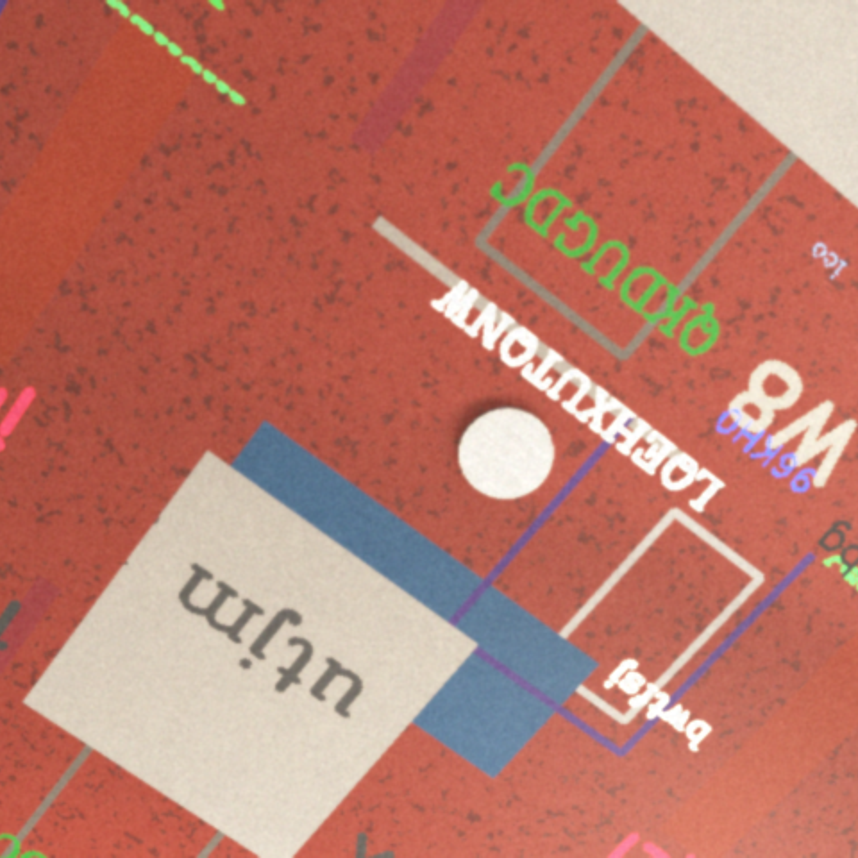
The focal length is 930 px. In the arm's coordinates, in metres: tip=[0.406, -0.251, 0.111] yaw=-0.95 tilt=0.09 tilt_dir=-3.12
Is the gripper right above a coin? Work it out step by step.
Coin: pixel (506, 453)
Where the gripper would land: (482, 473)
Gap right in the picture: about 0.005 m
Gap up in the picture: about 0.005 m
Picture right, in the arm's axes = (cos(yaw), sin(yaw)) = (cos(-0.95), sin(-0.95)) = (0.582, -0.813)
Picture up, in the arm's axes = (-sin(yaw), cos(yaw)) = (0.813, 0.582)
Move = gap right * picture right + gap up * picture up = 0.005 * (0.582, -0.813) + 0.005 * (0.813, 0.582) = (0.007, -0.001) m
Target = tip + move = (0.406, -0.251) + (0.007, -0.001) = (0.413, -0.252) m
Distance to move = sqrt(0.007^2 + (-0.001)^2) = 0.007 m
Lined up (within 0.02 m)? 0.007 < 0.02, so yes
